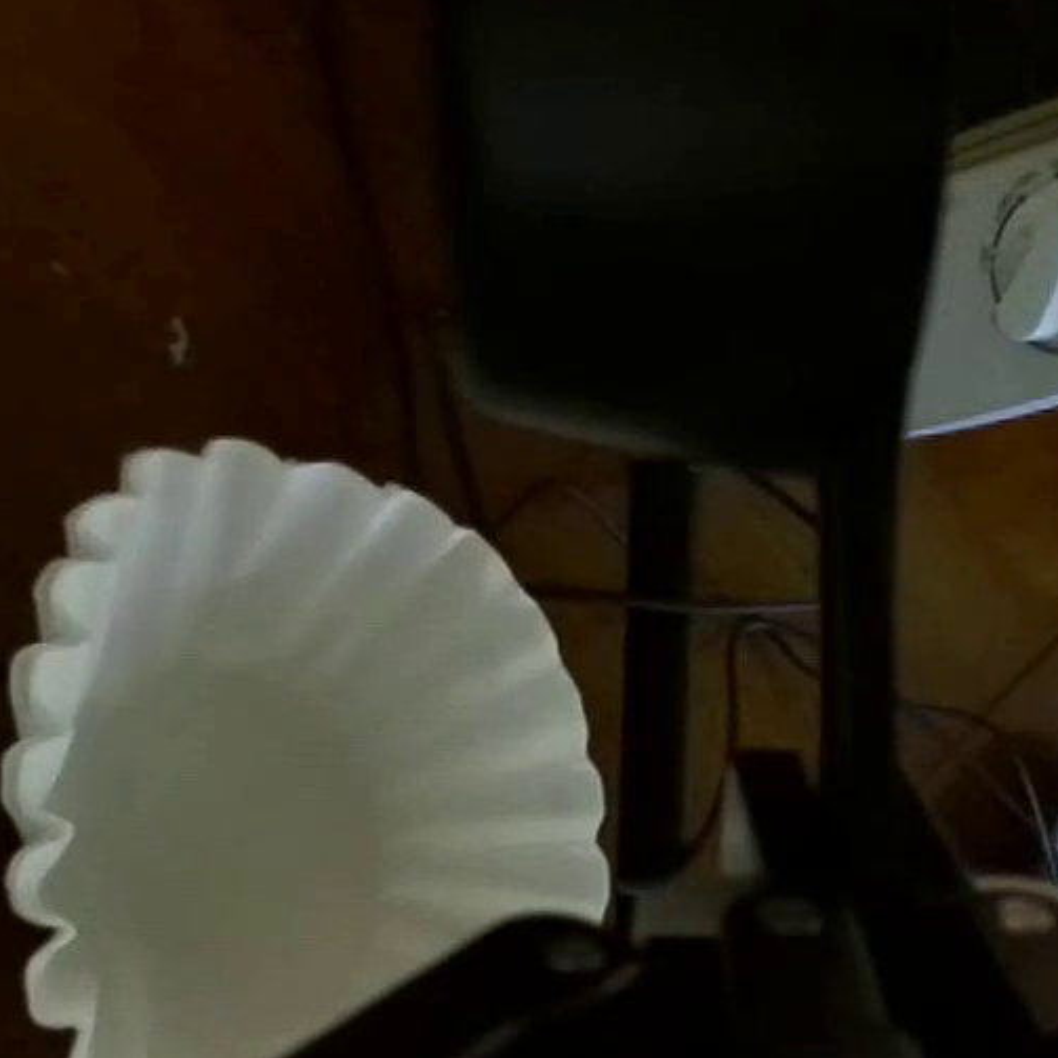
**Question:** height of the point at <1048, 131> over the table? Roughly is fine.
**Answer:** 134 millimetres

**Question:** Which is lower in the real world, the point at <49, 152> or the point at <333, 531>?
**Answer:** the point at <49, 152>

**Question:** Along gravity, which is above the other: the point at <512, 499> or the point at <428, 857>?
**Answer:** the point at <428, 857>

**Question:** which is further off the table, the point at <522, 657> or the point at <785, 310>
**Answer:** the point at <785, 310>

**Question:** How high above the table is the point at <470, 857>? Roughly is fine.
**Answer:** 37 millimetres

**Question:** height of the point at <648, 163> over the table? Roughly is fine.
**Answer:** 229 millimetres

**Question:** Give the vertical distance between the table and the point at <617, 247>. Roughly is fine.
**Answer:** 224 millimetres

